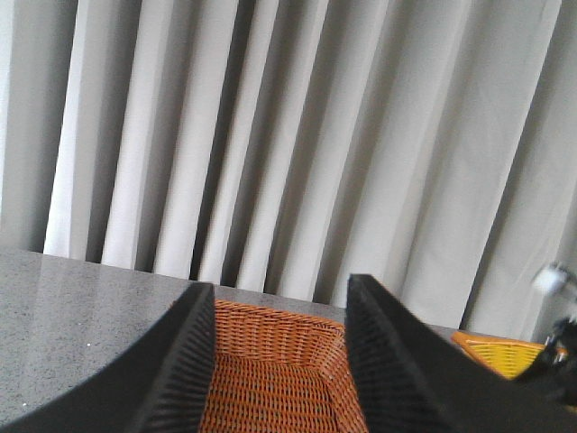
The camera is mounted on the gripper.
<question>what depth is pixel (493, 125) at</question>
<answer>74.4 cm</answer>
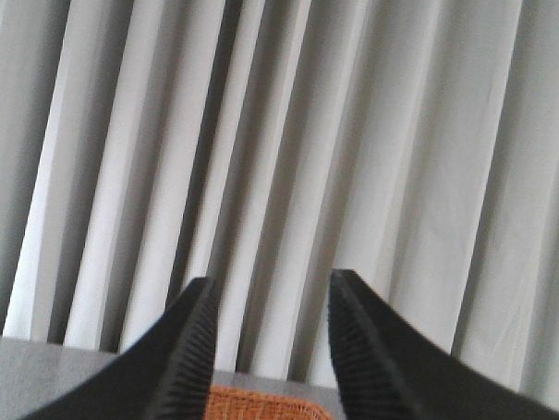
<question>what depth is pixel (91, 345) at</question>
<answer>75.7 cm</answer>
